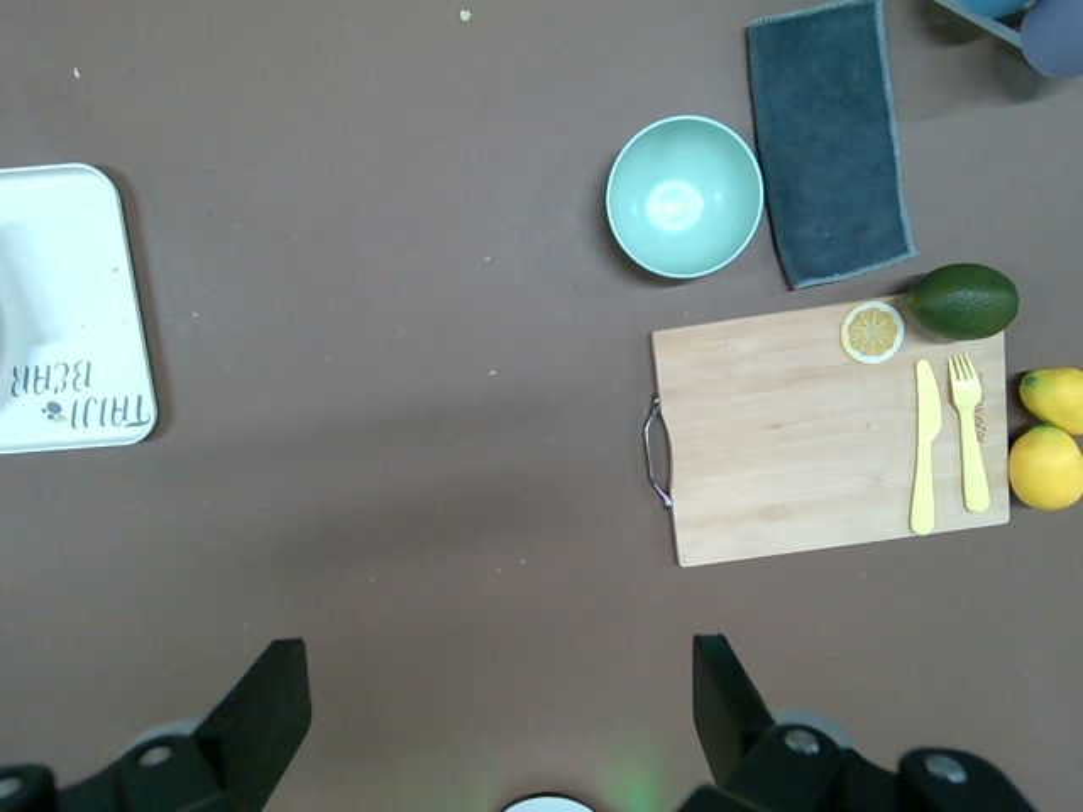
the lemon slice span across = 5.9 cm.
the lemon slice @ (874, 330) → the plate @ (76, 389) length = 77.4 cm.
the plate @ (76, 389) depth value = 64.0 cm.
